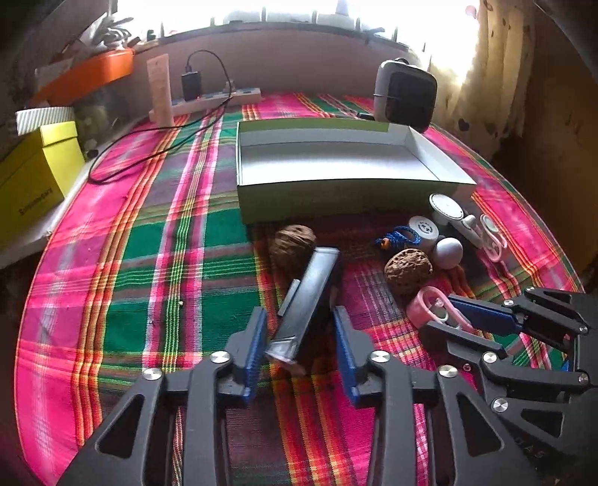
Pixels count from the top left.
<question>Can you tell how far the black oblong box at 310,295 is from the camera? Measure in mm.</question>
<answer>~110 millimeters</answer>
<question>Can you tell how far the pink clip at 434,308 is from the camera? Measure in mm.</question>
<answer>~119 millimeters</answer>
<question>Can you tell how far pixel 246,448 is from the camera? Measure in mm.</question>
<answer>~81 millimeters</answer>
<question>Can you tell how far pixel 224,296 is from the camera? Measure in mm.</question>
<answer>~136 millimeters</answer>
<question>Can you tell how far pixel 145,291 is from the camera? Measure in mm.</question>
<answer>~132 millimeters</answer>
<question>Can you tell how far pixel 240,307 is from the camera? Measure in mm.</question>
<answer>~132 millimeters</answer>
